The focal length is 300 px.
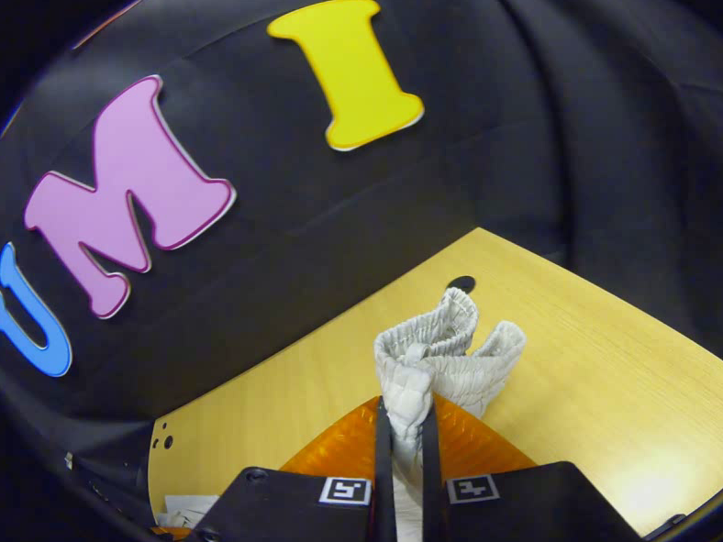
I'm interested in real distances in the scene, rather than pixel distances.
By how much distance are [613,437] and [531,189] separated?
582 millimetres

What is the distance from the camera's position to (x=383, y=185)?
0.466 m

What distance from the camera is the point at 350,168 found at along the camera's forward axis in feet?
1.412

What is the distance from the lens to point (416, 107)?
0.390 meters

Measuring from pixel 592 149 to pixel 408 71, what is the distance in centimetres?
38.9

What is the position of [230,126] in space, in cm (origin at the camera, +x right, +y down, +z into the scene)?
(-19.2, -22.7, 33.7)

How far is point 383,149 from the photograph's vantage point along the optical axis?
0.423 metres

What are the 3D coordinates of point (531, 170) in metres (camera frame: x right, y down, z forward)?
(0.360, -0.252, 0.522)

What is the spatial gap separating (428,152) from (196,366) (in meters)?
0.677

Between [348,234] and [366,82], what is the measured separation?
0.288 metres

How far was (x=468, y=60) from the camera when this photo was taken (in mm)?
350

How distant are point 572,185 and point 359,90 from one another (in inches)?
19.50

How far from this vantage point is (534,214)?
0.602 metres

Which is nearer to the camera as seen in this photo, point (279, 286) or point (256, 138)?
point (256, 138)

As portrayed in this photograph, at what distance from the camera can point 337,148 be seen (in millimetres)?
402

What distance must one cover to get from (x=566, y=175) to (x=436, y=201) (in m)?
0.316

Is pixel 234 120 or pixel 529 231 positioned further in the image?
pixel 529 231

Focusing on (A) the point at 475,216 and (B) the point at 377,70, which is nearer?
(B) the point at 377,70

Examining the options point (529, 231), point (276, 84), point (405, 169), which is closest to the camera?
point (276, 84)

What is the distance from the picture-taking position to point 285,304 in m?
0.552

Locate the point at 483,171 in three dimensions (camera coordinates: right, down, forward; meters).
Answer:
(0.231, -0.222, 0.502)

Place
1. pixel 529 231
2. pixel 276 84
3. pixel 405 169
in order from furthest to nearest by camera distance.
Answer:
pixel 529 231, pixel 405 169, pixel 276 84

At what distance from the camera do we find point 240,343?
1.873 feet
